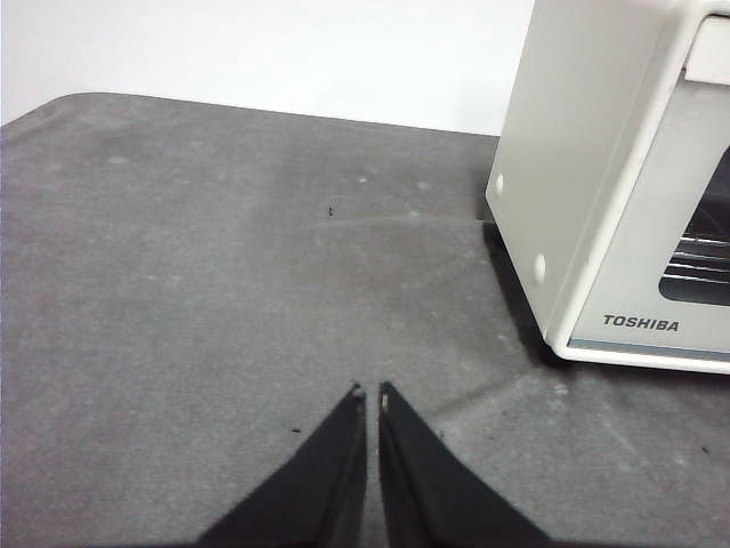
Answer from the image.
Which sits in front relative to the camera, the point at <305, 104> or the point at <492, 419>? The point at <492, 419>
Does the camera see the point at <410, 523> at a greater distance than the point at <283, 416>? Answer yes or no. No
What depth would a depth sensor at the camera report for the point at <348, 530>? 0.091 m
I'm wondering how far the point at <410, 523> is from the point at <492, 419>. 0.214 m
